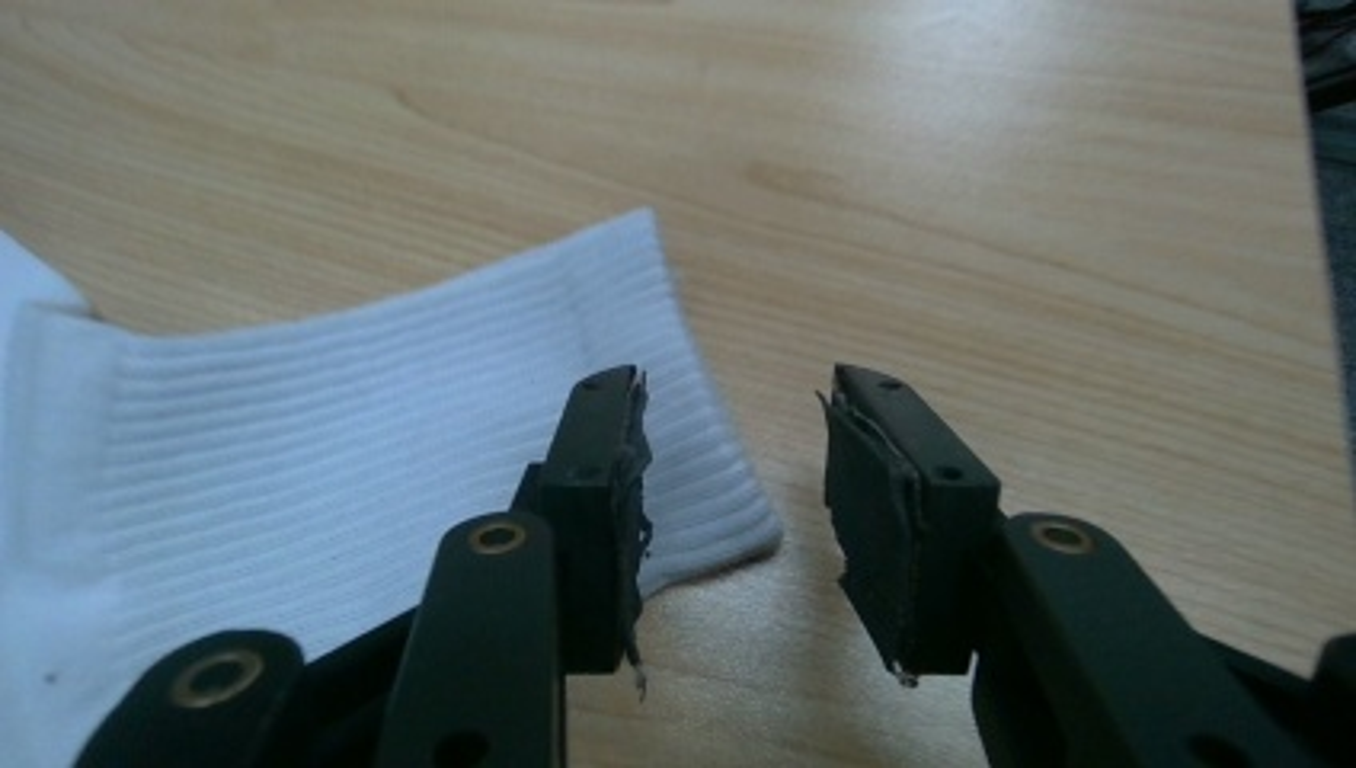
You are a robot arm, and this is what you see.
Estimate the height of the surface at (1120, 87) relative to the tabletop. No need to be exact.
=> 0 mm.
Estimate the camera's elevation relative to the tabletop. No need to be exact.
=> 122 mm.
